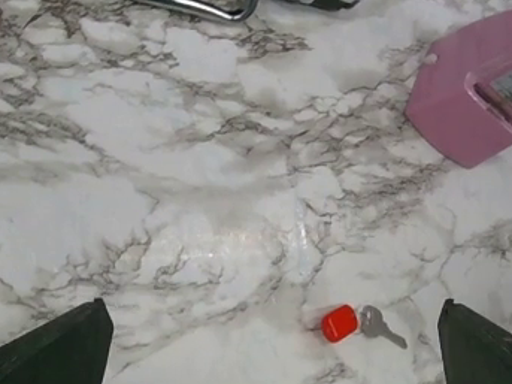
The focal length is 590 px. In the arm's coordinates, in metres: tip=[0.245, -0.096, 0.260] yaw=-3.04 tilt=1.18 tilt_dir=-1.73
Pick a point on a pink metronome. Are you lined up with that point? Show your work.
Pink metronome: at (491, 79)
Where the gripper would land if lowered vertically: (73, 352)
Gap right in the image ≈ 0.293 m
Gap up in the image ≈ 0.223 m
Image right, in the arm's axes = (cos(yaw), sin(yaw)) = (cos(-3.04), sin(-3.04)) = (-0.995, -0.101)
Image up, in the arm's axes = (-sin(yaw), cos(yaw)) = (0.101, -0.995)
Move = gap right × image right + gap up × image up = 0.293 × (-0.995, -0.101) + 0.223 × (0.101, -0.995) = (-0.269, -0.251) m
Target = tip + move = (0.245, -0.096) + (-0.269, -0.251) = (-0.024, -0.347) m
Length of the move = √((-0.269)² + (-0.251)²) = 0.368 m
Lined up (within 0.02 m)? 0.368 ≥ 0.02, so no
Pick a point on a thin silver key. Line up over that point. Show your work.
Thin silver key: at (375, 326)
Where the gripper would land if lowered vertically: (73, 352)
Gap right in the image ≈ 0.232 m
Gap up in the image ≈ 0.026 m
Image right, in the arm's axes = (cos(yaw), sin(yaw)) = (cos(-3.04), sin(-3.04)) = (-0.995, -0.101)
Image up, in the arm's axes = (-sin(yaw), cos(yaw)) = (0.101, -0.995)
Move = gap right × image right + gap up × image up = 0.232 × (-0.995, -0.101) + 0.026 × (0.101, -0.995) = (-0.228, -0.049) m
Target = tip + move = (0.245, -0.096) + (-0.228, -0.049) = (0.017, -0.145) m
Length of the move = √((-0.228)² + (-0.049)²) = 0.233 m
Lined up to begin with (within 0.02 m)? 0.233 ≥ 0.02, so no
